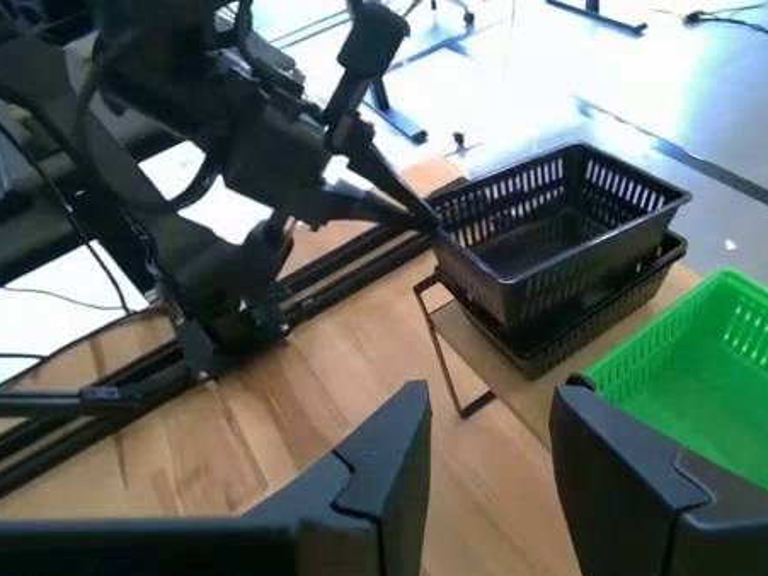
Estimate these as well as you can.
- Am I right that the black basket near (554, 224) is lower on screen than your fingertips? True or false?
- False.
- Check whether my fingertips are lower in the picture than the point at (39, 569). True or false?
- False.
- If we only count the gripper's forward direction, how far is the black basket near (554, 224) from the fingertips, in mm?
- The black basket near (554, 224): 392mm.
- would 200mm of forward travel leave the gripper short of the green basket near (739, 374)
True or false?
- True
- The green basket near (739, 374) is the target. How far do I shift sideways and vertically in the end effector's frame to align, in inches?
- Shift 7.7in right and 4.7in down.
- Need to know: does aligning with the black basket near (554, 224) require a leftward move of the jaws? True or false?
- False
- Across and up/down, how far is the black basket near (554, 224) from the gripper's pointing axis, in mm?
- It's 90mm right and 47mm down in the gripper's frame.
